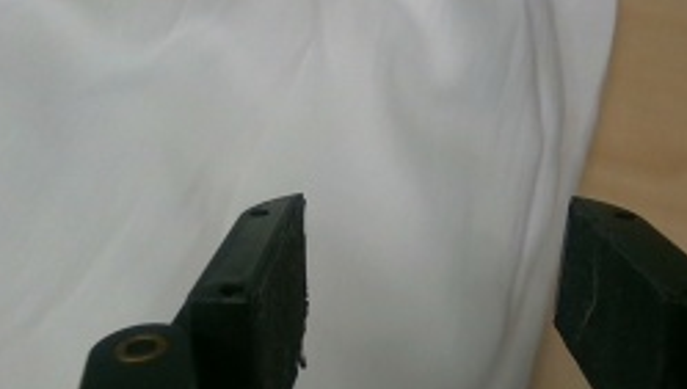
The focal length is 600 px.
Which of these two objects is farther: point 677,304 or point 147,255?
point 147,255

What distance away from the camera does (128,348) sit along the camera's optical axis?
7.1 cm

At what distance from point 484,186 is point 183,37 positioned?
0.491 ft

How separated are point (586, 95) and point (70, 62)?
0.212m

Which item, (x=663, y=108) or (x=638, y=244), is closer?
(x=638, y=244)

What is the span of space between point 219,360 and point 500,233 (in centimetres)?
13.0

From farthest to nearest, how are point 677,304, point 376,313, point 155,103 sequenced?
point 155,103 → point 376,313 → point 677,304

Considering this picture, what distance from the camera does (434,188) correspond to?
199mm

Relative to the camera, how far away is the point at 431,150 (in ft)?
0.686

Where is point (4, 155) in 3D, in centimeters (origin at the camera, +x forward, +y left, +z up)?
(23.8, 13.1, 1.5)

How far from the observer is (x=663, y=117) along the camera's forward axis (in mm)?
206

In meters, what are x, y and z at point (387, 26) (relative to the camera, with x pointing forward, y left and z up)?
(0.249, -0.019, 0.069)

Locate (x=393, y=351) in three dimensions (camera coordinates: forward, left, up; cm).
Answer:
(16.8, -1.4, -4.5)

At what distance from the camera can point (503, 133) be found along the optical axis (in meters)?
0.210

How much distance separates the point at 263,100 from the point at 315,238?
0.230 ft

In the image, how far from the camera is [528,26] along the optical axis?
0.779ft

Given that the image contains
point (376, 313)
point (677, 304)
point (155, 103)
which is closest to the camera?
point (677, 304)

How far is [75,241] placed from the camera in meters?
0.213

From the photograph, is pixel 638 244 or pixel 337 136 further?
pixel 337 136

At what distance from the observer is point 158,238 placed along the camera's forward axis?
209mm

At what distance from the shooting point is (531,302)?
0.578 feet

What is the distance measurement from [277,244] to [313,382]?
0.090 meters

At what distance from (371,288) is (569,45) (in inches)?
4.98
